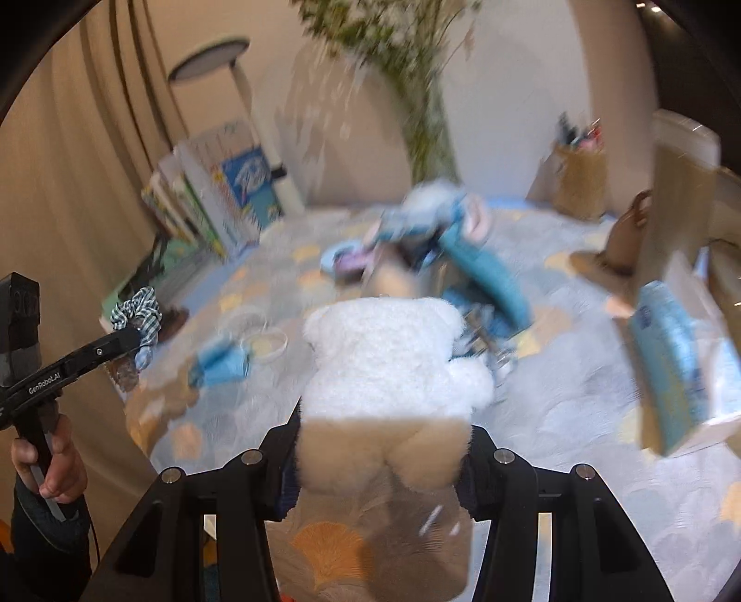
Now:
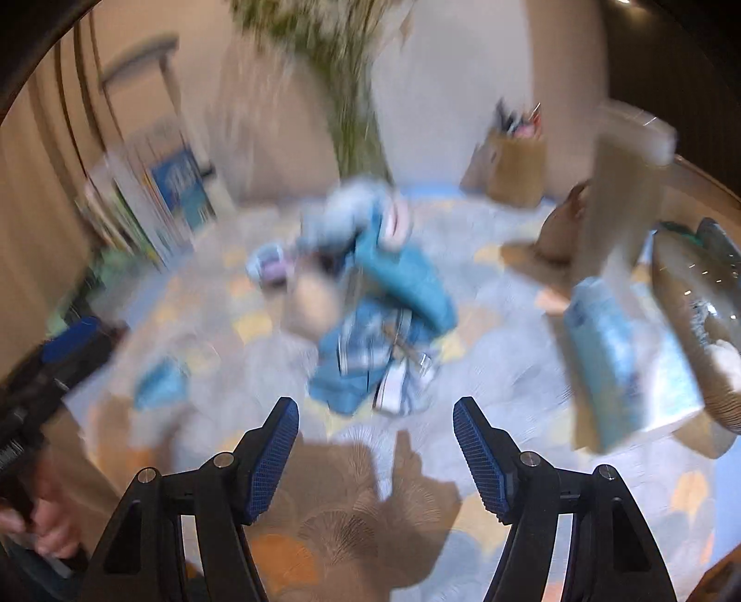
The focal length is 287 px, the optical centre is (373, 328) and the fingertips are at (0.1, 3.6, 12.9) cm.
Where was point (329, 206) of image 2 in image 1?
[407, 203]
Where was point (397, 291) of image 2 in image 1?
[481, 281]
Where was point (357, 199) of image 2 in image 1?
[438, 195]
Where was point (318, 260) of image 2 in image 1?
[399, 251]
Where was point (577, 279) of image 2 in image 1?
[642, 284]
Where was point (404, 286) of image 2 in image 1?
[486, 278]
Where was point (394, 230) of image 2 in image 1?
[475, 226]
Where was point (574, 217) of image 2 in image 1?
[637, 225]
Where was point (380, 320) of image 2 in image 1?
[464, 310]
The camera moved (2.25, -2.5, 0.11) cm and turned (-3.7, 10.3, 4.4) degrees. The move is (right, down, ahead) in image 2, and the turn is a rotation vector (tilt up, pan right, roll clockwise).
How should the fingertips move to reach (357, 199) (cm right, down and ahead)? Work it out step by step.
In image 1: (438, 195)
Lens distortion: too large to triangulate
Depth ≈ 24.8 cm
Right of the camera ≈ -1.5 cm
Down from the camera ≈ -12.1 cm
From the fingertips = (right, down, depth) - fingertips = (-1.5, -12.1, 24.8) - (0.1, 3.6, 12.9) = (-1.6, -15.7, 11.9) cm
Would the fingertips close on that exact spot? no
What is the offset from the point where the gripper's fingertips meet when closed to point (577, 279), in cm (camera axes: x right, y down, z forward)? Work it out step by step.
In image 1: (642, 284)
Lens distortion: too large to triangulate
Depth ≈ 21.9 cm
Right of the camera ≈ 19.5 cm
Down from the camera ≈ -4.7 cm
From the fingertips = (right, down, depth) - fingertips = (19.5, -4.7, 21.9) - (0.1, 3.6, 12.9) = (19.4, -8.3, 9.0) cm
Would the fingertips close on that exact spot? no
